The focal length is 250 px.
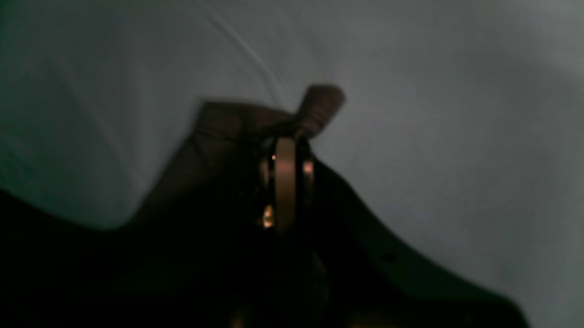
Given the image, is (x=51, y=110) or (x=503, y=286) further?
(x=51, y=110)

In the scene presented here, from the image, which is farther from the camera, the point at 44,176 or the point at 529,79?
the point at 44,176

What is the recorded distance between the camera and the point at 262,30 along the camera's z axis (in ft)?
0.68

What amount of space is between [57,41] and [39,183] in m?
0.14

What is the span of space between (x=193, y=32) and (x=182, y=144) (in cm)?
10.1

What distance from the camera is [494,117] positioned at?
0.562 feet

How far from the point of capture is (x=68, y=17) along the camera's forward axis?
0.805ft

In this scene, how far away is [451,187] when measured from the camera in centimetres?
17.3

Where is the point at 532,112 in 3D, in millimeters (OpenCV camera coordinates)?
(163, -35, 168)

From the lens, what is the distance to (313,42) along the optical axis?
19.8 centimetres

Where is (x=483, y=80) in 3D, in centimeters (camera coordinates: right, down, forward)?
(13.4, -5.9, 17.4)

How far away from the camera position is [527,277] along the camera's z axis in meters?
0.16

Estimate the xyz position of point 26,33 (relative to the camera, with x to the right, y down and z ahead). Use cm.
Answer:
(-27.7, -13.7, 25.4)

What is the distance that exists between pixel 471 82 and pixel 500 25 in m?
0.04

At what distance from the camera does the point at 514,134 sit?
0.553 ft

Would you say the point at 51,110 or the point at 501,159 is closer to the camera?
the point at 501,159

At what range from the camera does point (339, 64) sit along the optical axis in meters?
0.19

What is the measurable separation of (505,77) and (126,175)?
0.30 meters

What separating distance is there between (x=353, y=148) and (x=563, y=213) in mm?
143

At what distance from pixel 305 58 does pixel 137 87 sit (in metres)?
0.15

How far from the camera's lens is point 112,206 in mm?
212
